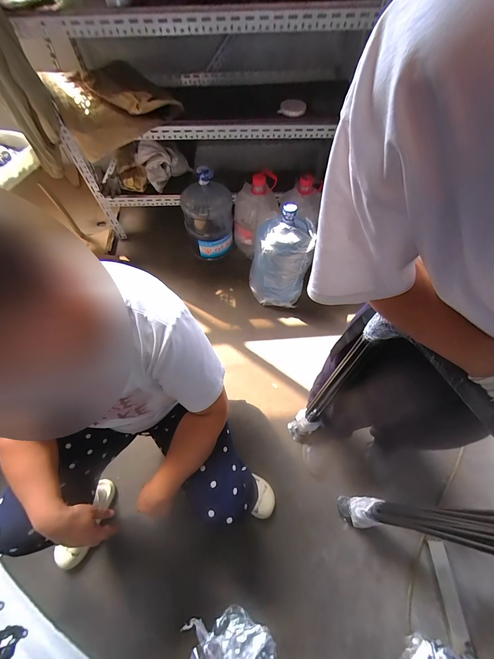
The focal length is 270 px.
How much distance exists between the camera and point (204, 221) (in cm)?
133.7

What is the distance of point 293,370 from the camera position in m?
1.267

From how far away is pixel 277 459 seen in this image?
1015 millimetres

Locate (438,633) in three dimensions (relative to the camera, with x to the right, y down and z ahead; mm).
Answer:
(574, 912, 817)

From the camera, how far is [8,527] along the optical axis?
56.2cm

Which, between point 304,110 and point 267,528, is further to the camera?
point 304,110

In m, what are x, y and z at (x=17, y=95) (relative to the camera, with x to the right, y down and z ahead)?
(-0.987, -1.003, 1.167)

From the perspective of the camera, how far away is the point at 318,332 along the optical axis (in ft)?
4.367

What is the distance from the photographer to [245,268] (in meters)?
1.538

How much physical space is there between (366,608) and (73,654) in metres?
0.845

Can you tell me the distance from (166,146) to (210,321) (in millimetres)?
922

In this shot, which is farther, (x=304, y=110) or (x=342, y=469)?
(x=304, y=110)

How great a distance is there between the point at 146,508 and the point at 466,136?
0.749 metres

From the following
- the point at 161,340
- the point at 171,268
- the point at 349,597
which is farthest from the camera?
the point at 171,268

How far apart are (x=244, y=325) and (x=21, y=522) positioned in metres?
1.005

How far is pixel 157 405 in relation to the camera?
0.608 metres

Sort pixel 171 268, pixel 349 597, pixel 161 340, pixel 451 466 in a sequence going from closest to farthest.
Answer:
pixel 161 340 → pixel 349 597 → pixel 451 466 → pixel 171 268

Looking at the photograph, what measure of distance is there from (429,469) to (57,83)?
257.1 cm

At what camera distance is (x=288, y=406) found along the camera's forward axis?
3.825 feet

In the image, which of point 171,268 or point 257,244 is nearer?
point 257,244

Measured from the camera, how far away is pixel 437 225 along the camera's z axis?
0.608ft

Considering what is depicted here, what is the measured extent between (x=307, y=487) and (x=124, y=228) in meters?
1.795

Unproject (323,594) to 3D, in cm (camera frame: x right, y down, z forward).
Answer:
(24.6, 84.7, 87.0)
